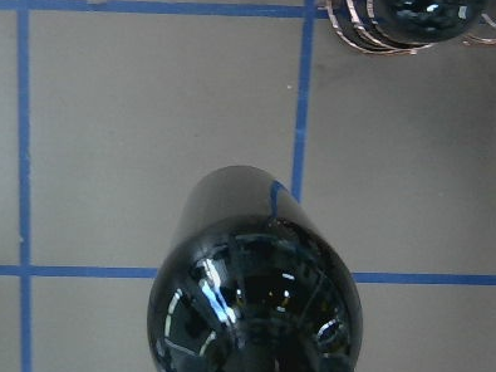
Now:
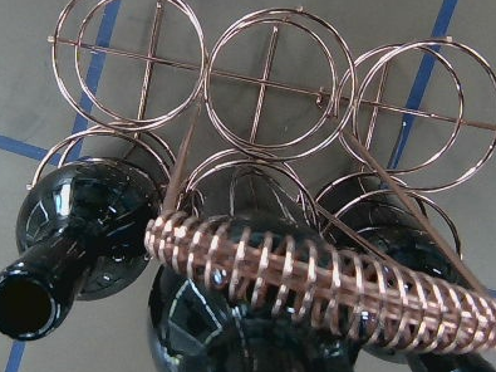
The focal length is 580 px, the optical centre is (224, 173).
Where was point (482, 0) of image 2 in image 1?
out of view
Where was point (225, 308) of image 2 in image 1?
moved
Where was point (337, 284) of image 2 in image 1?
out of view
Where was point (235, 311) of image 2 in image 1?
moved
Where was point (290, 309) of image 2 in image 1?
moved
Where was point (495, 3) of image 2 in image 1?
out of view
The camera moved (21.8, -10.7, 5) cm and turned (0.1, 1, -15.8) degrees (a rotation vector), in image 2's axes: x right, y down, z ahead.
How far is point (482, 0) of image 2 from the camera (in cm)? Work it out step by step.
Same point in image 1: out of view, so can't triangulate
Estimated depth: about 42.8 cm
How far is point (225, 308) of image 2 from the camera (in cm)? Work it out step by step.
Same point in image 1: it moved, so can't triangulate
Estimated depth: about 15.9 cm
